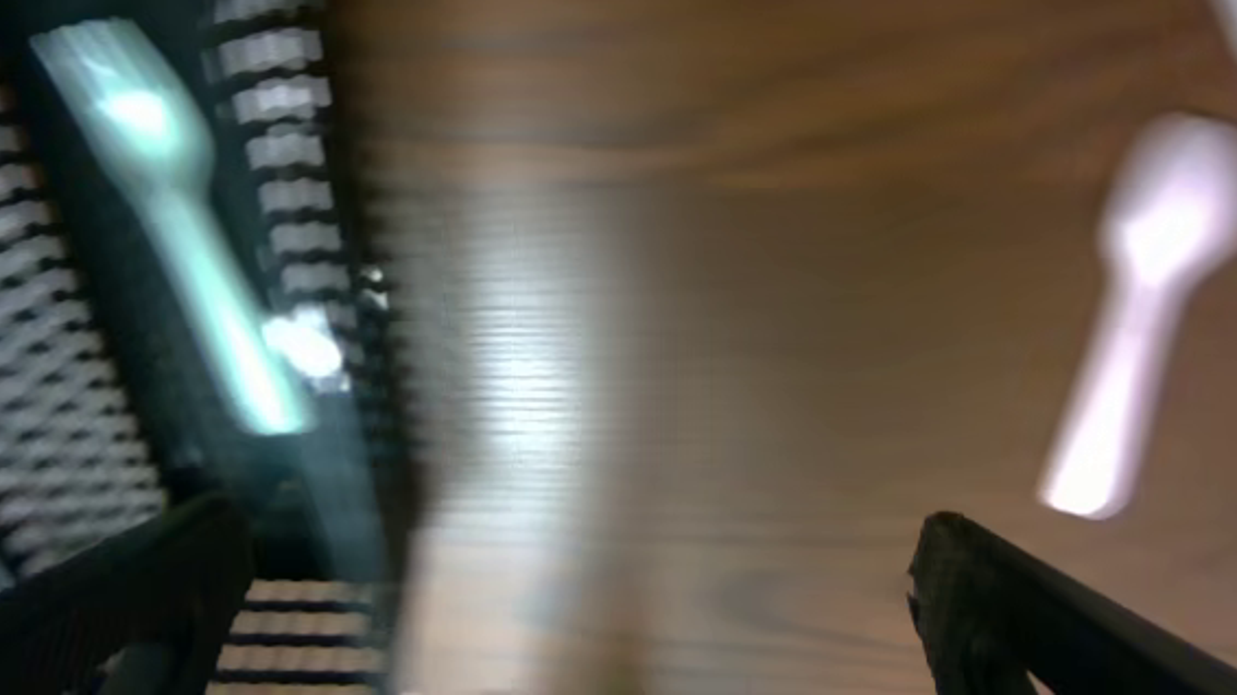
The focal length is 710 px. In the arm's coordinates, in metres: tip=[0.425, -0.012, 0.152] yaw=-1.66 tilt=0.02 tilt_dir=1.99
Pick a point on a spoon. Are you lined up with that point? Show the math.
Spoon: at (1185, 204)
Where the gripper would land: (585, 197)
Gap right in the image ≈ 0.199 m
Gap up in the image ≈ 0.003 m
Image right, in the arm's axes = (cos(yaw), sin(yaw)) = (cos(-1.66), sin(-1.66)) = (-0.089, -0.996)
Image up, in the arm's axes = (-sin(yaw), cos(yaw)) = (0.996, -0.089)
Move = gap right × image right + gap up × image up = 0.199 × (-0.089, -0.996) + 0.003 × (0.996, -0.089) = (-0.015, -0.198) m
New position = tip + move = (0.425, -0.012) + (-0.015, -0.198) = (0.410, -0.210) m
Length of the move = √((-0.015)² + (-0.198)²) = 0.199 m
Lined up (within 0.02 m)? 0.199 ≥ 0.02, so no
